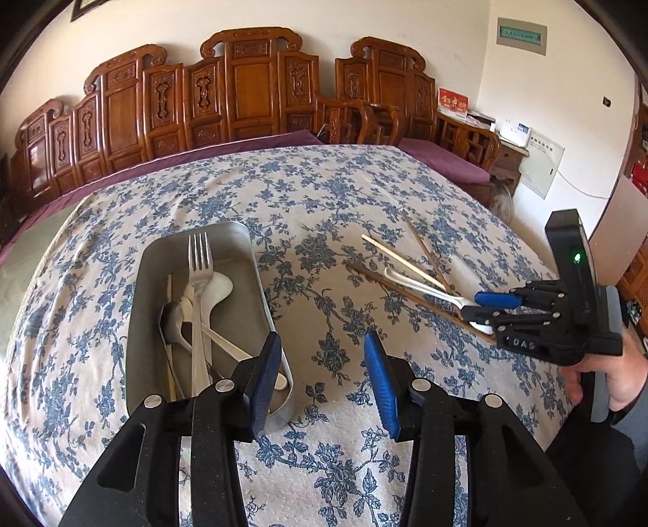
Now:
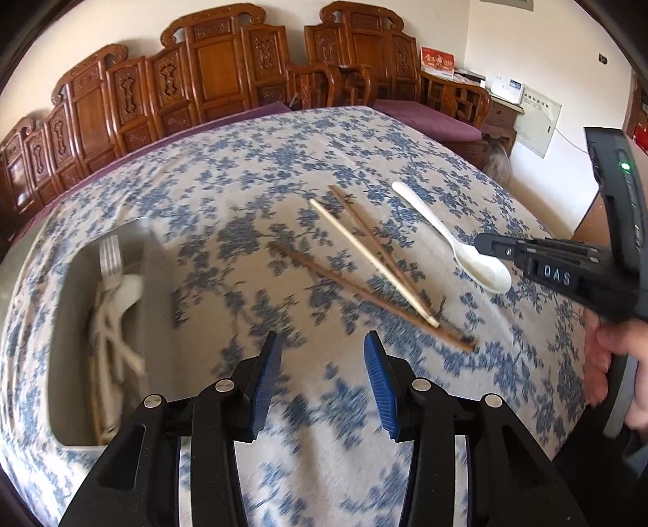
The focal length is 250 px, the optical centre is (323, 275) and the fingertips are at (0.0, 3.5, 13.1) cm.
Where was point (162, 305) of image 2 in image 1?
[264, 301]
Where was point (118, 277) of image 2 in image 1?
[208, 272]
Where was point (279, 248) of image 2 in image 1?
[353, 266]
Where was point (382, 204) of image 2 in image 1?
[424, 239]
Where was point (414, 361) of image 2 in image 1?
[460, 352]
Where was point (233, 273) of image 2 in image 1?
[318, 282]
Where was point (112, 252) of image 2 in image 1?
[202, 248]
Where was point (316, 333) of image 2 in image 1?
[393, 330]
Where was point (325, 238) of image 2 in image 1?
[387, 261]
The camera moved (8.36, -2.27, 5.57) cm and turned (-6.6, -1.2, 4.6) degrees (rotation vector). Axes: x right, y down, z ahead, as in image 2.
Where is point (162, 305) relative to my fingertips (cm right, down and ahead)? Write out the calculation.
In image 1: (264, 301)
Lens distortion: too large to triangulate
Depth by eye ≈ 17.4 cm
Right of the camera ≈ -13.3 cm
Down from the camera ≈ 2.4 cm
From the fingertips = (right, down, depth) - fingertips = (-13.3, 2.4, 17.4) - (0.0, 3.5, 13.1) = (-13.3, -1.1, 4.3) cm
Between the fingers? no
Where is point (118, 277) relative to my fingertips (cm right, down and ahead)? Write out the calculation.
In image 1: (208, 272)
Lens distortion: too large to triangulate
Depth by eye ≈ 17.7 cm
Right of the camera ≈ -19.4 cm
Down from the camera ≈ 0.1 cm
From the fingertips = (right, down, depth) - fingertips = (-19.4, 0.1, 17.7) - (0.0, 3.5, 13.1) = (-19.4, -3.4, 4.6) cm
Between the fingers? no
